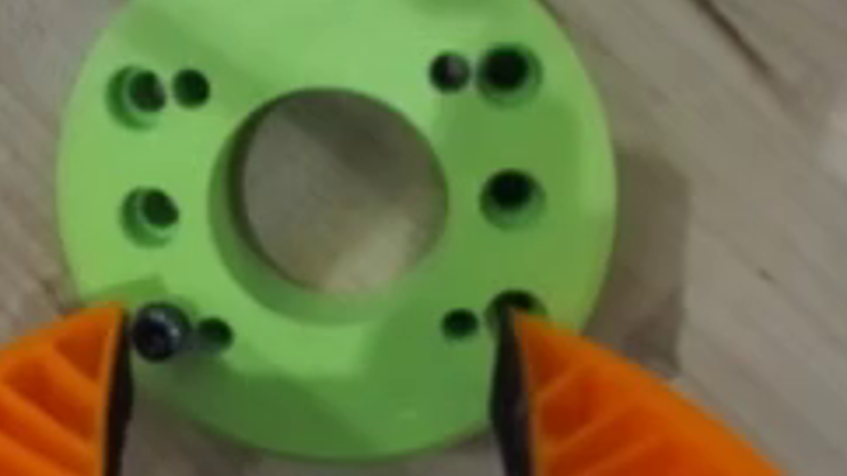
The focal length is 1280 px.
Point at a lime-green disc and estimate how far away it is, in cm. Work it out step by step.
Position in the image: (327, 1)
Opposite edges: (61, 187), (614, 187)
Apparent size = 614 − 61 = 553 px
Physical size ≈ 9.2 cm
Depth = focal length × physical size / apparent size = 1280 × 9.2 / 553 = 21.3 cm
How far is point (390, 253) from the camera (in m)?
0.220
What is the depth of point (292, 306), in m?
0.217
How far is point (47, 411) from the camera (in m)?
0.178
